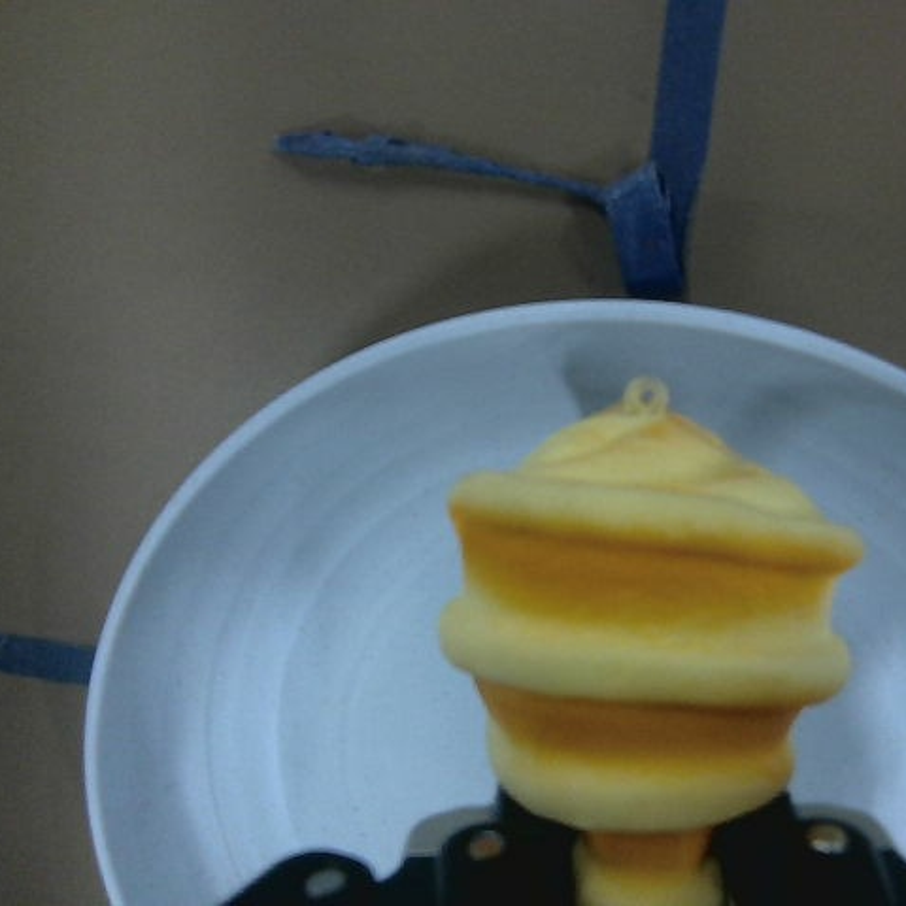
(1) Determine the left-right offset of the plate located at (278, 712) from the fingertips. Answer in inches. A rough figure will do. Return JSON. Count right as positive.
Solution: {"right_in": -3}
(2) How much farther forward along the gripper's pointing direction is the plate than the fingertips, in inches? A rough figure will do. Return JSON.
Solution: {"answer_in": 1}
